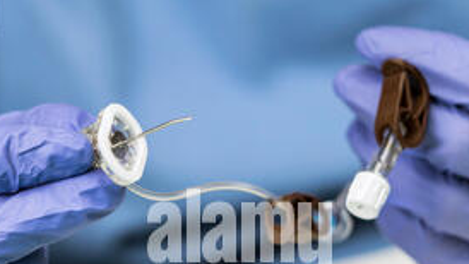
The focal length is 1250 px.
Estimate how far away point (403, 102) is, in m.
0.469
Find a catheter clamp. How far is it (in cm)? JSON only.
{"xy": [403, 103], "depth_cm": 46.9}
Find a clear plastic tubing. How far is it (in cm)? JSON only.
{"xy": [201, 191], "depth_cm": 47.6}
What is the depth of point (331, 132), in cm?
62.4
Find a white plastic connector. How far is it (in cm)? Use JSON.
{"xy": [132, 150], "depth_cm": 44.1}
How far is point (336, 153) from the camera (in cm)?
62.6
